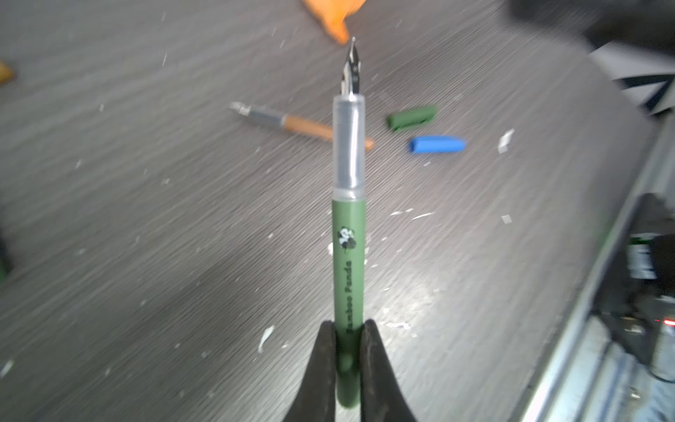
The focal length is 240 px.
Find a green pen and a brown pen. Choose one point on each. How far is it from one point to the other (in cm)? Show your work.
Green pen: at (348, 255), depth ≈ 7.9 cm
Brown pen: at (291, 122), depth ≈ 20.0 cm
Gap in the image plane ≈ 9.3 cm
Depth gap = 20.0 − 7.9 = 12.1 cm
Distance = √(gap in the image plane² + depth gap²) = √(9.3² + 12.1²) = 15.3 cm
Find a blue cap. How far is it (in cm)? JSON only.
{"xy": [437, 144], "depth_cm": 23.3}
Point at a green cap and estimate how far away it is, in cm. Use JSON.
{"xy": [411, 117], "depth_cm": 23.5}
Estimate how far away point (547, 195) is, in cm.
26.8
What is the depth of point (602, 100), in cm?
35.0
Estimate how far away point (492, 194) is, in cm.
24.8
